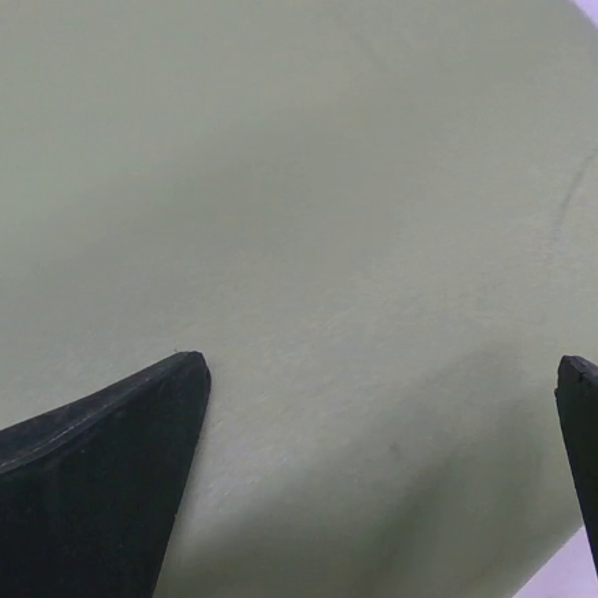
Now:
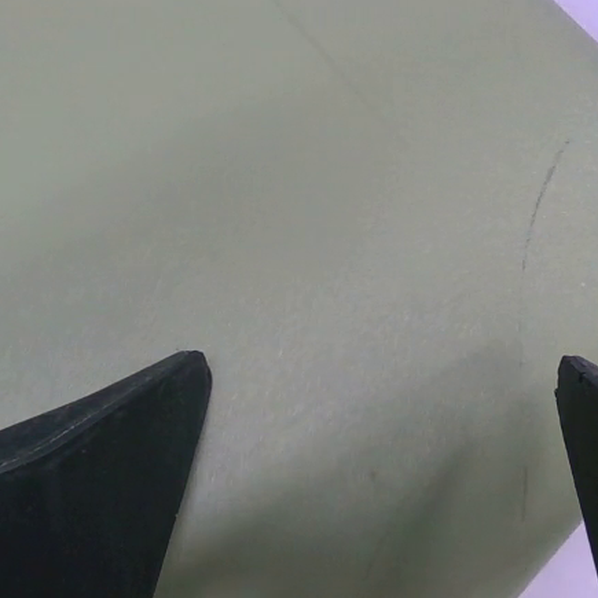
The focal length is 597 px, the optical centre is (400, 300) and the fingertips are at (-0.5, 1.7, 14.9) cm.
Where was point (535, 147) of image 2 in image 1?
[564, 152]
